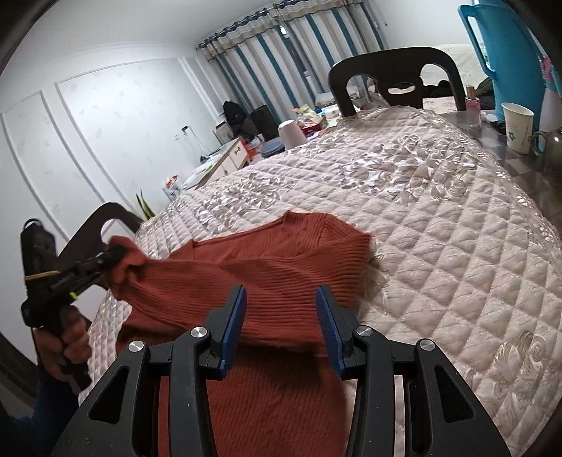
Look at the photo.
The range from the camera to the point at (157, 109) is 1.920 m.
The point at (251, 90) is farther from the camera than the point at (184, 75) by 0.990 m.
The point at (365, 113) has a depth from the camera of 0.457 m.
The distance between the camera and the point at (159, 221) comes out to 0.605 m.
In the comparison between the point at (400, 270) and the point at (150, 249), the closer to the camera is the point at (400, 270).
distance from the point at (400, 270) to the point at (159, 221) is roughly 0.655 m
